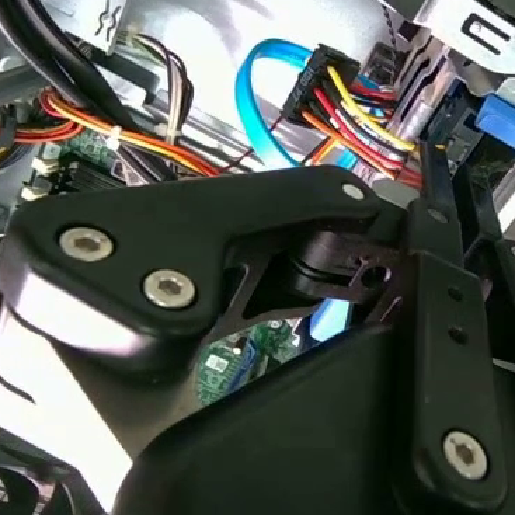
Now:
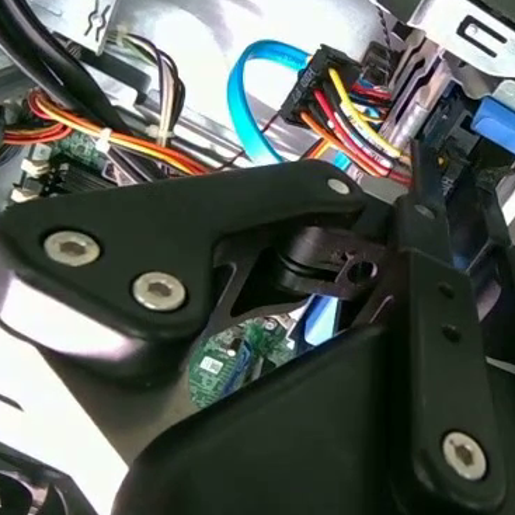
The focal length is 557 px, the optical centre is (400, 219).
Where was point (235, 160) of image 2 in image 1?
[241, 160]
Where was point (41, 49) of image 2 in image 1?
[54, 48]
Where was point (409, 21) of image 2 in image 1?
[414, 19]
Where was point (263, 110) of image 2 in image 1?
[270, 109]
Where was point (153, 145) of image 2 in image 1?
[162, 143]
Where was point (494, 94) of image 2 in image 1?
[498, 92]
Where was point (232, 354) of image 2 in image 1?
[237, 352]
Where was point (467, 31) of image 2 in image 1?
[472, 29]
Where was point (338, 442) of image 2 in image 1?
on the gripper
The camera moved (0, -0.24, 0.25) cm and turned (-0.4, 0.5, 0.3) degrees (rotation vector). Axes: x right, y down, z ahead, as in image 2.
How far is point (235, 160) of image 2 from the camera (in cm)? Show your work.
In image 1: (241, 160)
Lens distortion: small
Corrected for the turn = (241, 160) rotated by (0.4, -0.5, -0.3) degrees = (235, 157)
Shift in y = 157 − 160 = -3 px, too small to triangulate
Depth ≈ 32.2 cm
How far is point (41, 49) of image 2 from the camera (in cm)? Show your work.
In image 1: (54, 48)
Lens distortion: too large to triangulate
Depth ≈ 18.8 cm
